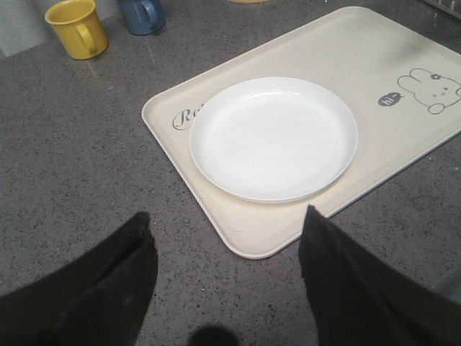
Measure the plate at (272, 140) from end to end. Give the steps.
Actual size ≈ 18.2 cm
Endpoints: (189, 139), (357, 139)
Apparent size = 357 - 189 = 168 px
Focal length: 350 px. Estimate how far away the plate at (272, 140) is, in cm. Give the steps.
Distance = focal length × actual size / apparent size = 350 × 18.2 / 168 = 37.9 cm
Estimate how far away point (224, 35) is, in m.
0.56
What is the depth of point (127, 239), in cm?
9.0
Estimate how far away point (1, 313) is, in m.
0.06
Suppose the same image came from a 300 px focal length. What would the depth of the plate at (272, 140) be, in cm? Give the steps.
Distance = focal length × actual size / apparent size = 300 × 18.2 / 168 = 32.5 cm
